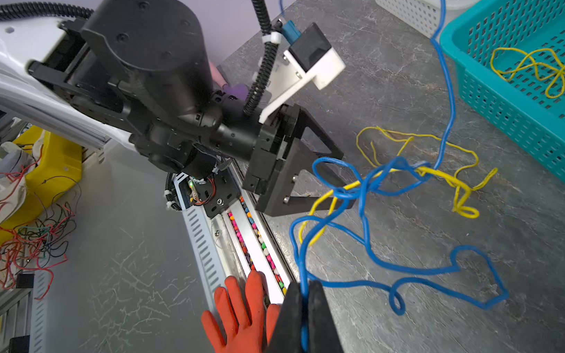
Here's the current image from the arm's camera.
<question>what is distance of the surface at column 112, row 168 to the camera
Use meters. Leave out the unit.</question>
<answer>0.61</answer>
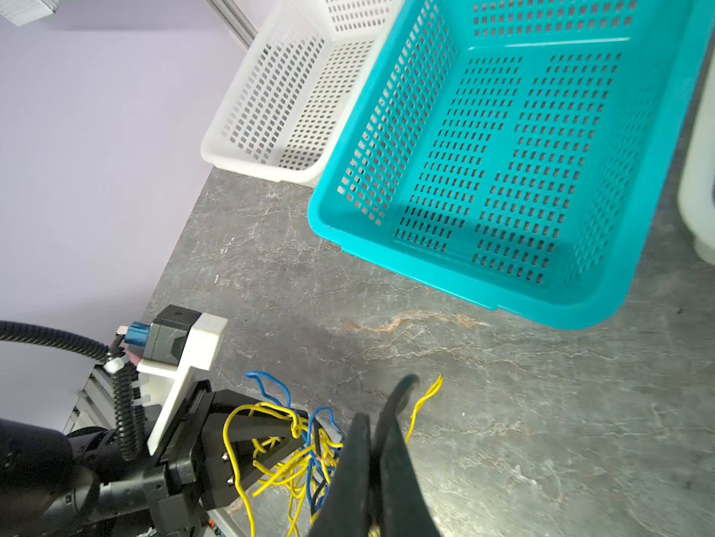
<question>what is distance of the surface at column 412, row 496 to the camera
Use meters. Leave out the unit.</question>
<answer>0.06</answer>
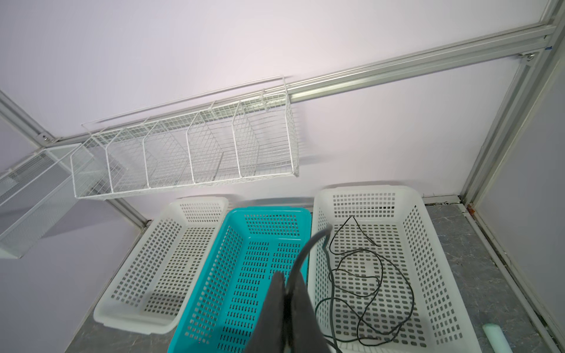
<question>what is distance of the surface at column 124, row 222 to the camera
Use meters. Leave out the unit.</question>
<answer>0.80</answer>
